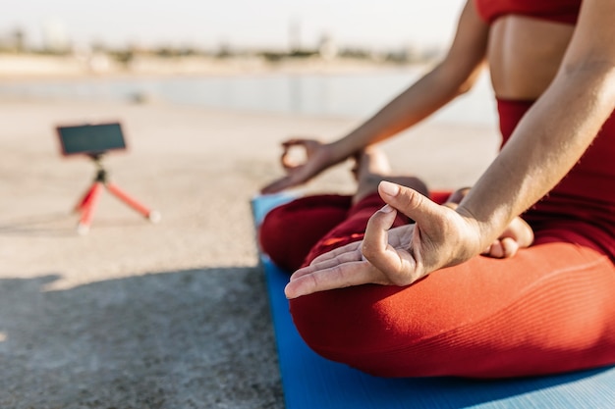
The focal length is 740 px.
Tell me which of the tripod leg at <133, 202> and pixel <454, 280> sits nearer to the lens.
pixel <454, 280>

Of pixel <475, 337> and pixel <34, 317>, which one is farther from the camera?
pixel <34, 317>

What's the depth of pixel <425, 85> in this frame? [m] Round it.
1.05

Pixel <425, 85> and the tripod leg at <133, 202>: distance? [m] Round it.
0.73

